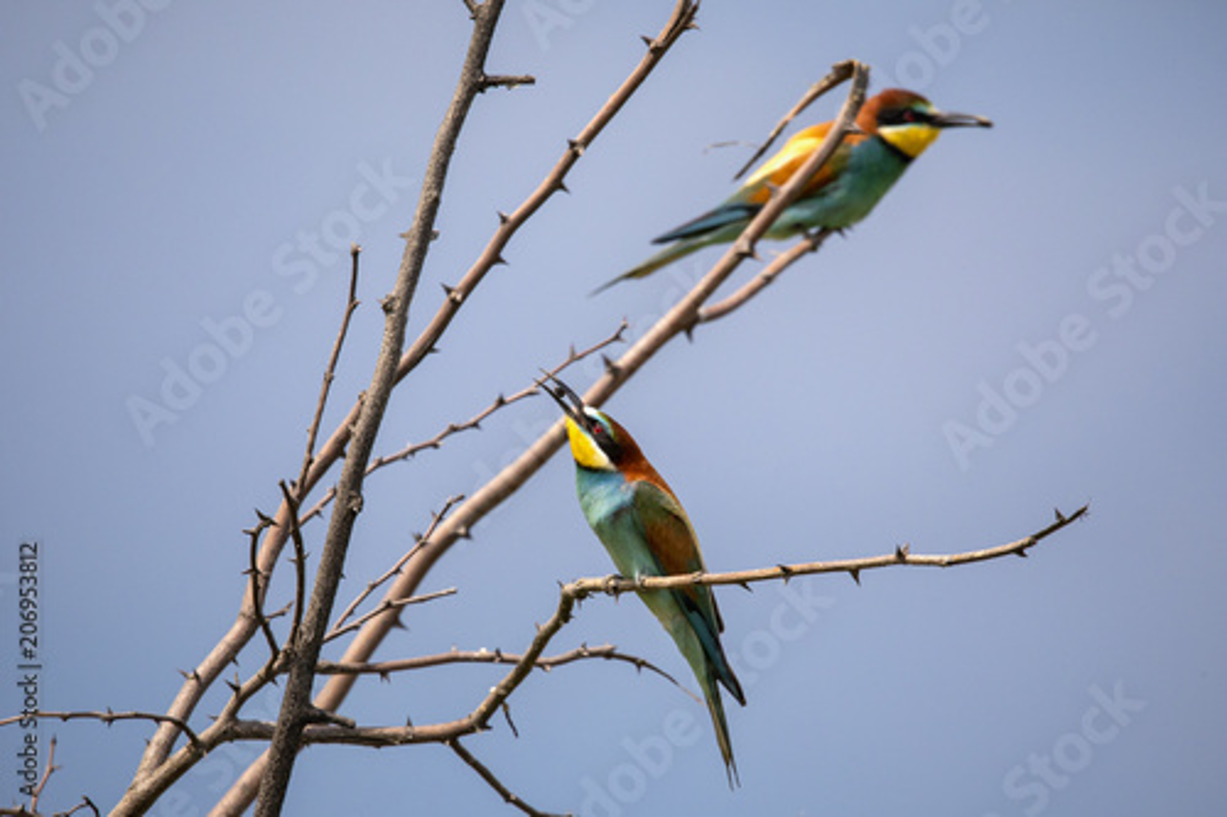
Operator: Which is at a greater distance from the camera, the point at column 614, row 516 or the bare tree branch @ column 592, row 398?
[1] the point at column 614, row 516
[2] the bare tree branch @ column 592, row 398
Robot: 1
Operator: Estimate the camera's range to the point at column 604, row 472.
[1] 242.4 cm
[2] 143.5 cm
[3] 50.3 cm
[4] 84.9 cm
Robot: 2
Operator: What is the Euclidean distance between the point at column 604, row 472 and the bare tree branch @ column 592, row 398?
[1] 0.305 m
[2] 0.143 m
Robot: 1
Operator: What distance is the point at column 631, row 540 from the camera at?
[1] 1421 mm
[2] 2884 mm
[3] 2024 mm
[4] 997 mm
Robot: 1
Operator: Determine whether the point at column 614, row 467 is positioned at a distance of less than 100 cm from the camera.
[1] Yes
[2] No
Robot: 2
